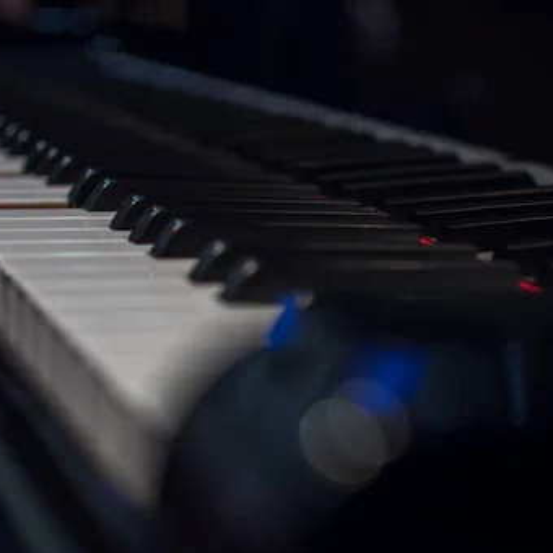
1. How far does the camera sit from the spot at pixel x=93, y=192? [mm]
671
2. How far does the camera sit from the piano key at x=363, y=278? [mm]
528
3. How far does the camera sit from the spot at pixel x=518, y=38? [mm]
753
4. How far does the camera sit from the spot at pixel x=493, y=477? [mm]
454
5. How far does the camera sit from the spot at pixel x=277, y=493? [mm]
425
6. What is the direct line distance between the spot at pixel x=277, y=493 and the piano key at x=363, y=278? [mm]
115
